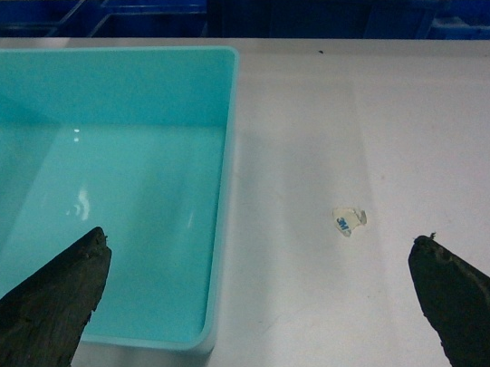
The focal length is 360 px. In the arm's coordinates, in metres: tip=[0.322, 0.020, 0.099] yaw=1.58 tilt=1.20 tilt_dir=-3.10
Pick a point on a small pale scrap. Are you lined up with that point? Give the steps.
Small pale scrap: at (348, 218)
Where the gripper would land if lowered straight down: (257, 364)
Error right in the picture ≈ 0.084 m
Error up in the picture ≈ 0.115 m
Picture right, in the arm's axes = (cos(yaw), sin(yaw)) = (cos(1.58), sin(1.58)) = (-0.009, 1.000)
Picture up, in the arm's axes = (-sin(yaw), cos(yaw)) = (-1.000, -0.009)
Move = error right * picture right + error up * picture up = 0.084 * (-0.009, 1.000) + 0.115 * (-1.000, -0.009) = (-0.116, 0.083) m
New position = tip + move = (0.322, 0.020) + (-0.116, 0.083) = (0.206, 0.103) m
Length of the move = sqrt((-0.116)^2 + 0.083^2) = 0.143 m
Lined up (within 0.02 m)? 0.143 >= 0.02, so no
